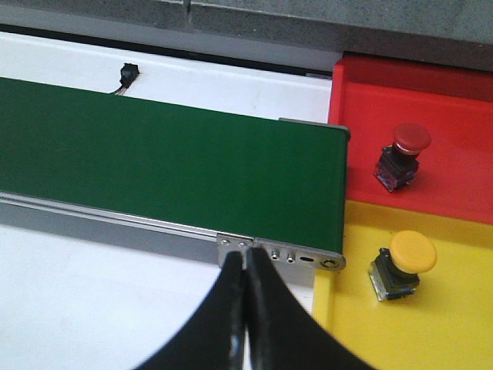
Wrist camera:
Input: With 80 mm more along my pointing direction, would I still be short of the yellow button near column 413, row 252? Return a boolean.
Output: true
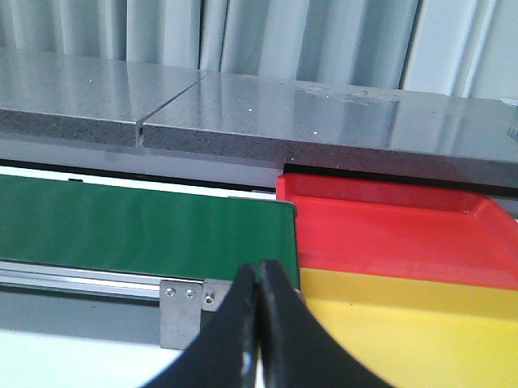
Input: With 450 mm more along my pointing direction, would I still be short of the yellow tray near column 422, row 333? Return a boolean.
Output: false
